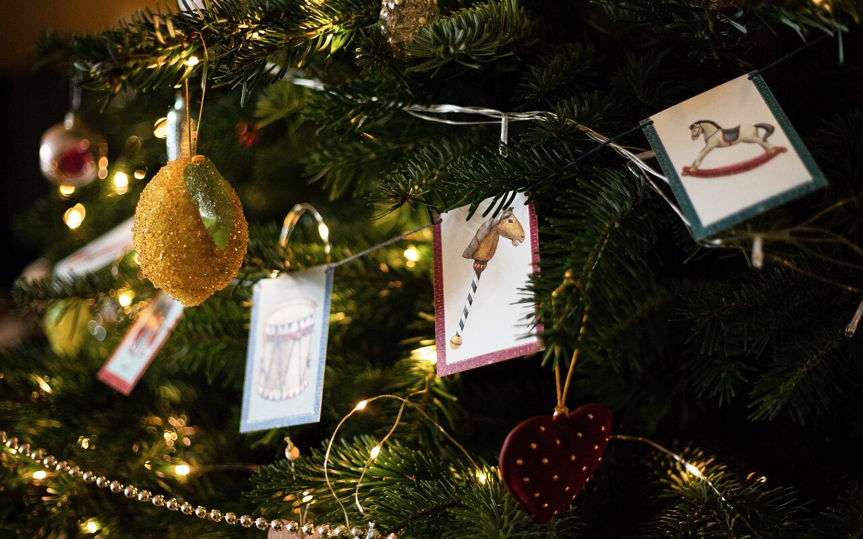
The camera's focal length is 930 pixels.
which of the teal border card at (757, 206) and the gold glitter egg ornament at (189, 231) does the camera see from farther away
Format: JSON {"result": "gold glitter egg ornament"}
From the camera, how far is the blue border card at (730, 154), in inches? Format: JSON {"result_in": 17.7}
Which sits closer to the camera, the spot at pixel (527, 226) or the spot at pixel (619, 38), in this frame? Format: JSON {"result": "spot at pixel (527, 226)"}
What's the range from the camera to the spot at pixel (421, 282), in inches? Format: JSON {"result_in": 27.1}
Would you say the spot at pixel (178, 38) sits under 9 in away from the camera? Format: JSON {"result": false}
